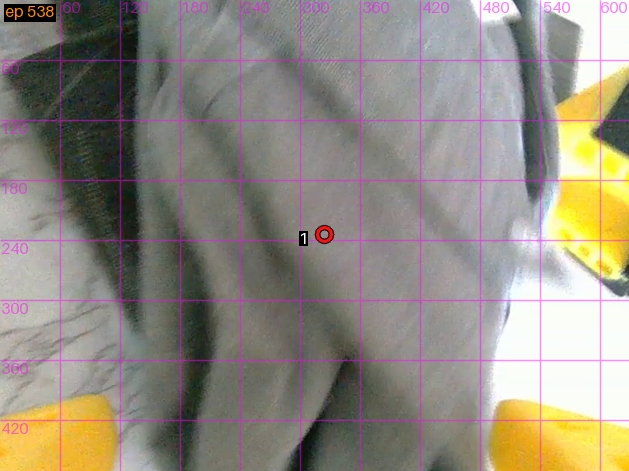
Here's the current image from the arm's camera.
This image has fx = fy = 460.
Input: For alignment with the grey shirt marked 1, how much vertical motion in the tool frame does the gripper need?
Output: up 3.3 centimeters
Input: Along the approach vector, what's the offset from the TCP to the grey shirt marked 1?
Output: 2.0 centimeters
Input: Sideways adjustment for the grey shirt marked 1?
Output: right 0.4 centimeters
